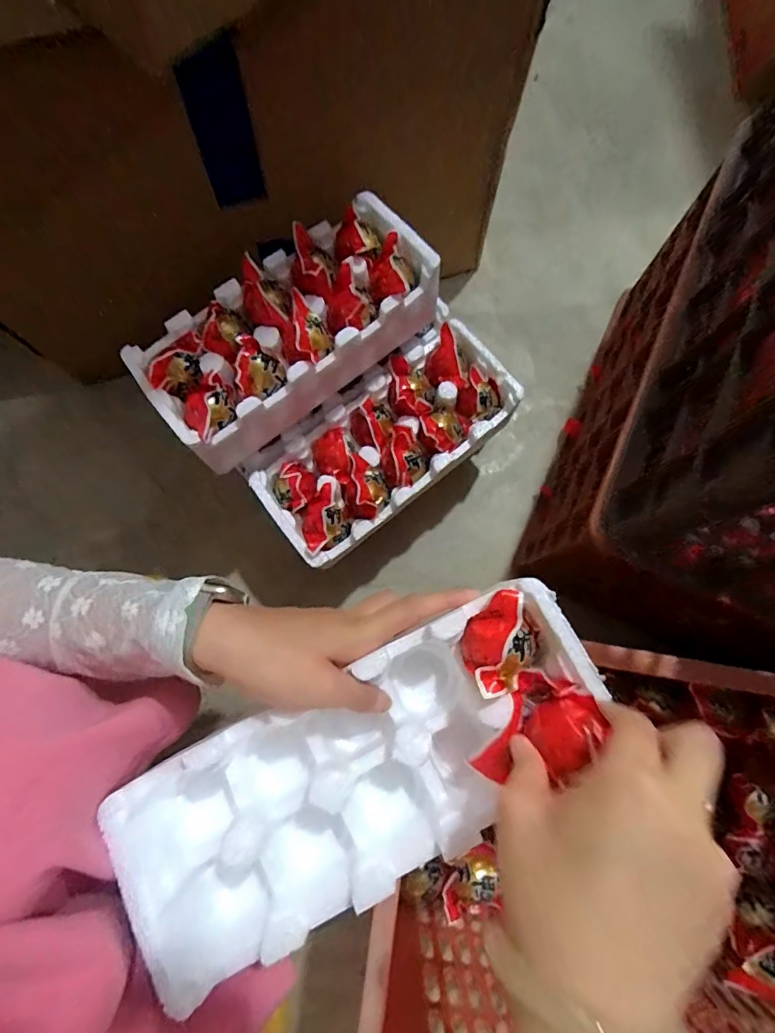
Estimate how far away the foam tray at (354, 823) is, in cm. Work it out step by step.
Edge pixels: (127, 917), (584, 649)
Physical size ≈ 33.6 cm
Size in the image = √((584 − 127)² + (917 − 649)²) = 530 px
Focal length ≈ 480 px
Depth = focal length × physical size ÷ size in the image = 480 × 33.6 ÷ 530 = 30.4 cm
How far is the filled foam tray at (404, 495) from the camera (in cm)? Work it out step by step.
Edge pixels: (277, 526), (490, 351)
Physical size ≈ 30.1 cm
Size in the image = √((490 − 277)² + (526 − 351)²) = 276 px
Depth = focal length × physical size ÷ size in the image = 480 × 30.1 ÷ 276 = 52.3 cm
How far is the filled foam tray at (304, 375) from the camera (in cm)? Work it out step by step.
Edge pixels: (162, 420), (427, 246)
Physical size ≈ 31.4 cm
Size in the image = √((427 − 162)² + (420 − 246)²) = 317 px
Depth = focal length × physical size ÷ size in the image = 480 × 31.4 ÷ 317 = 47.5 cm
